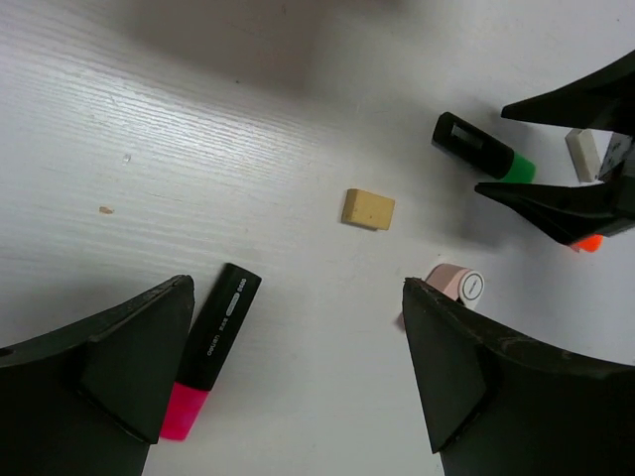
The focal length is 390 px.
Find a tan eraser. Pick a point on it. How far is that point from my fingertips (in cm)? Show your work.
Where the fingertips would meet: pixel (296, 285), depth ~ 14.9 cm
Tan eraser: pixel (367, 208), depth ~ 26.0 cm
Ahead = object depth - fingertip depth = 26.0 - 14.9 = 11.1 cm
Right of the fingertips ~ 4.4 cm
Down from the fingertips ~ -3.9 cm
Distance = sqrt(ahead**2 + right**2 + down**2) = sqrt(11.1**2 + 4.4**2 + (-3.9)**2) = 12.6 cm
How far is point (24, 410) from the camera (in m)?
0.06
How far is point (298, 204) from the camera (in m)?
0.25
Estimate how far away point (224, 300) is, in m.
0.23
